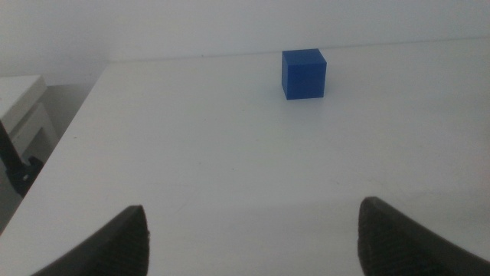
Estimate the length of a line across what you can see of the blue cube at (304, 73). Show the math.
True size ~ 6.4 cm
Edges: (304, 50), (304, 98)
Size in pixels = 98 - 50 = 48 px
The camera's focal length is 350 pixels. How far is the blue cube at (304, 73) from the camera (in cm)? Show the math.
Depth = focal length * true size / size in pixels = 350 * 6.4 / 48 = 46.7 cm
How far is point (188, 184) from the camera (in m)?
0.346
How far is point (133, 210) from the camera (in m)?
0.112
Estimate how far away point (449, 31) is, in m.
0.616
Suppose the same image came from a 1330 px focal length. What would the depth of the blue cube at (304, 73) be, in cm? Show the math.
Depth = focal length * true size / size in pixels = 1330 * 6.4 / 48 = 177.3 cm
